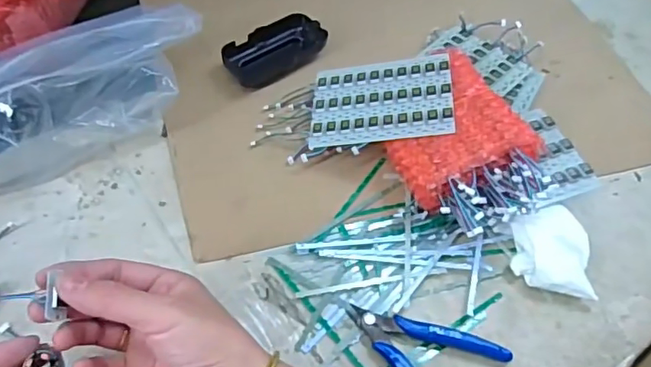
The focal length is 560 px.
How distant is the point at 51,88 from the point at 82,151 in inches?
3.13

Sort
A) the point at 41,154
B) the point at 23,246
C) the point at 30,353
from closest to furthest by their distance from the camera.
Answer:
the point at 30,353, the point at 23,246, the point at 41,154

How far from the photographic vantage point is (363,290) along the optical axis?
1.472ft

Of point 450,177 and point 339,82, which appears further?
point 339,82

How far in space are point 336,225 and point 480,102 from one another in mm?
164

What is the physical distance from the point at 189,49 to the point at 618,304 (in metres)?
0.468

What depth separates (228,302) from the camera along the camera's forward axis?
16.96 inches

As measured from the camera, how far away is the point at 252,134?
1.722 feet

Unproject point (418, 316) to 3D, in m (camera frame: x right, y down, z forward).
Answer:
(0.073, 0.104, 0.443)

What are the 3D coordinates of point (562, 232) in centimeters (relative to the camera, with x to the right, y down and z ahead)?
(19.6, 4.0, 47.3)

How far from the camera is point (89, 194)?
1.553 feet

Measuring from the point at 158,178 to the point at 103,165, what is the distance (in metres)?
0.052

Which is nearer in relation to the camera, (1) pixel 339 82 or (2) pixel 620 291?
(2) pixel 620 291

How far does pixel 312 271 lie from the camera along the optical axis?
1.490 ft

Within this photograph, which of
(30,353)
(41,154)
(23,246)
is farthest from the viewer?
(41,154)

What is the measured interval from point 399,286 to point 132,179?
0.248 metres

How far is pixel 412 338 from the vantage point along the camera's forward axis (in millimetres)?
434

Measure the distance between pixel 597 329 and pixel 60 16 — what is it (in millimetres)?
580

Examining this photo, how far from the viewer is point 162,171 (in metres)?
0.495

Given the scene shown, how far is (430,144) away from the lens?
478mm

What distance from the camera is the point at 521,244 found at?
48.1 cm

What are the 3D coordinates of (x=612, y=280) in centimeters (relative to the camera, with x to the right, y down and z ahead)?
(24.2, 8.2, 48.4)

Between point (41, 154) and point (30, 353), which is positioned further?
point (41, 154)
